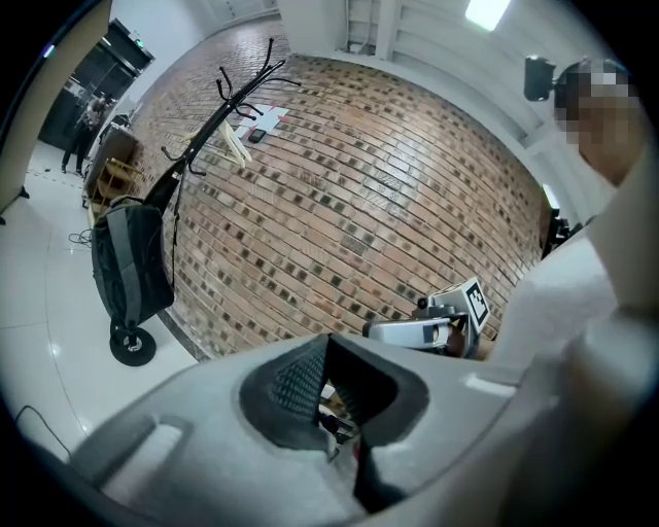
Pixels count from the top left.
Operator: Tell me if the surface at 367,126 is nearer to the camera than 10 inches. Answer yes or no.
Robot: no
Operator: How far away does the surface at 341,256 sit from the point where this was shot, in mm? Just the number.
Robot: 695
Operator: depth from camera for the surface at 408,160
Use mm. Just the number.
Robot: 681
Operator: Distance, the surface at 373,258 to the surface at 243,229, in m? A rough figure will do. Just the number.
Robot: 0.66
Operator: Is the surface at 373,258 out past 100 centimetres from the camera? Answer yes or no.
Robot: no
